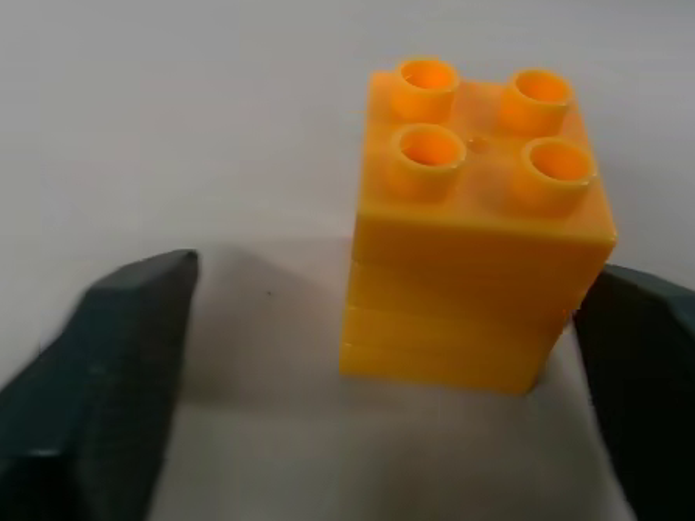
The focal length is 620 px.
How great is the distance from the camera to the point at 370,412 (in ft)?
0.31

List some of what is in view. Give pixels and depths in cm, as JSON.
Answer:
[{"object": "orange-yellow cube", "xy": [479, 235], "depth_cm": 7.5}]

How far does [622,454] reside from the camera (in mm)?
84

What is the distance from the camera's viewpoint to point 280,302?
107 mm

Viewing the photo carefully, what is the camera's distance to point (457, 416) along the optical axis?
9.6cm

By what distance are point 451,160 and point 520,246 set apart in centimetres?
1.4

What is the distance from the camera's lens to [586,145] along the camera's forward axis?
0.08 metres

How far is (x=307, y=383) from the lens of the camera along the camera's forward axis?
98 millimetres

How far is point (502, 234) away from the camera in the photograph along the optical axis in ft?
0.24

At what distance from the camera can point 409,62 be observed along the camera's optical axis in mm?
89

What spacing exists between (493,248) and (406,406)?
0.03 metres

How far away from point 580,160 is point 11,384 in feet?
0.23

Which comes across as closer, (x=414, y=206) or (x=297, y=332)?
(x=414, y=206)

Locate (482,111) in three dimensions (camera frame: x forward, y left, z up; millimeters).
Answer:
(90, -20, 22)

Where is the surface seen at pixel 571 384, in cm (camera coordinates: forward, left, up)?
(10.0, -3.6, -2.0)

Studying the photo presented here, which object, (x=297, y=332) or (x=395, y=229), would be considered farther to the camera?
(x=297, y=332)

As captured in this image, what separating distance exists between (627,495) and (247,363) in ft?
0.19
